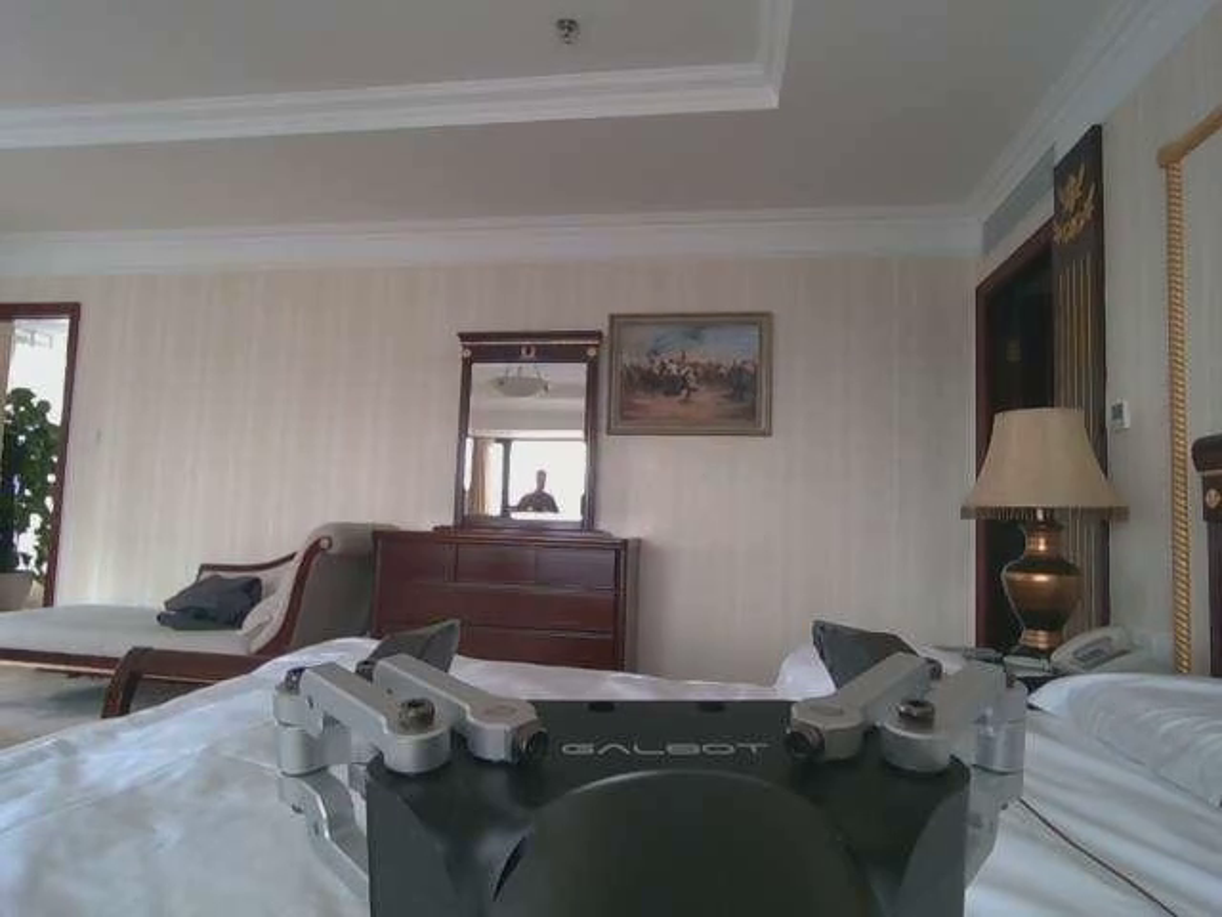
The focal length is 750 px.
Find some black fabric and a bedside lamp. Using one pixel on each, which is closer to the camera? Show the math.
Black fabric: pixel (214, 602), depth: about 338.3 cm
Bedside lamp: pixel (1041, 469), depth: about 211.4 cm
Compare the depths: 211.4 < 338.3
Answer: bedside lamp
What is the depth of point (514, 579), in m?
3.266
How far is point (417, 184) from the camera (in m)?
3.484
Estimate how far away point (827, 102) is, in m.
2.722
